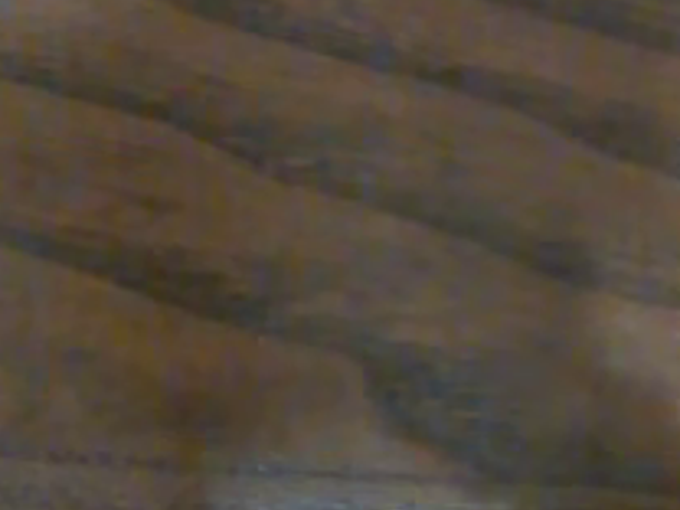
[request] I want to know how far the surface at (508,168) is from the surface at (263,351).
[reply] about 3.0 cm
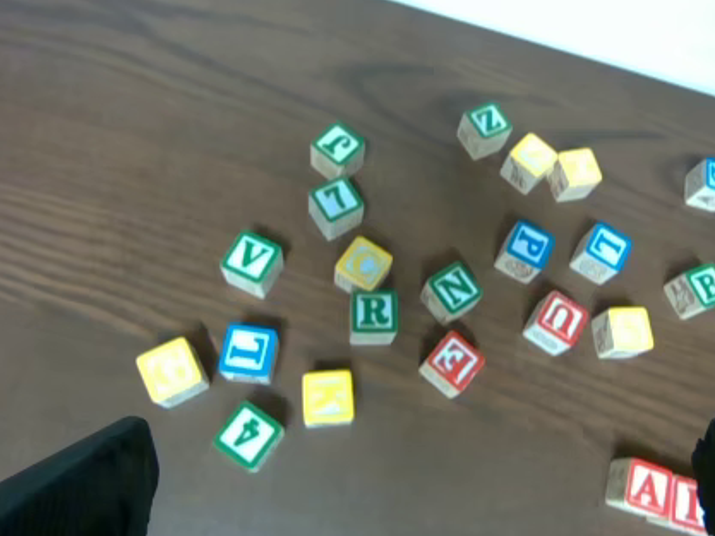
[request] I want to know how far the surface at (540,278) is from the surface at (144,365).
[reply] about 28.0 cm
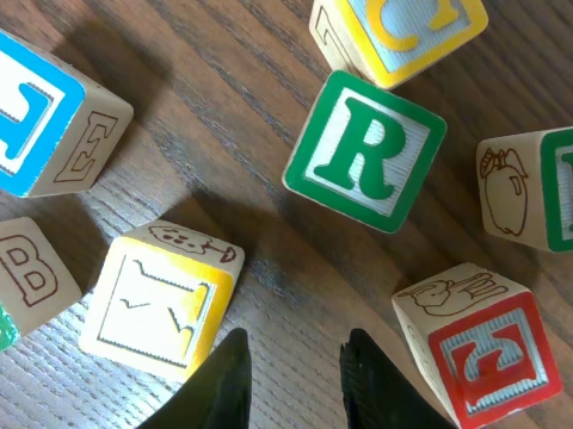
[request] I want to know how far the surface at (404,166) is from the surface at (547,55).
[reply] about 7.1 cm
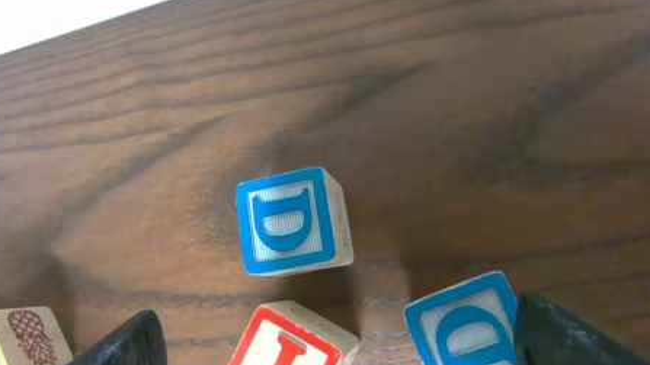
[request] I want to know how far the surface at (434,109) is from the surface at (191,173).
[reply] about 10.1 cm
